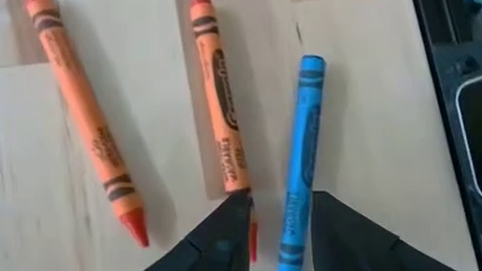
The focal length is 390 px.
the 3d offset from hand to the orange crayon located at (221, 105) in hand frame
Answer in inches. -> 0.8 left / 0.9 up / 1.2 forward
I'm trying to aim at the blue crayon located at (298, 170) — tell me the sideways and up/down shift. Answer in inches. -> 0.3 right / 0.1 up
I need the approach-axis distance from the fingertips to the blue crayon located at (298, 170). Answer in inches. -> 1.0
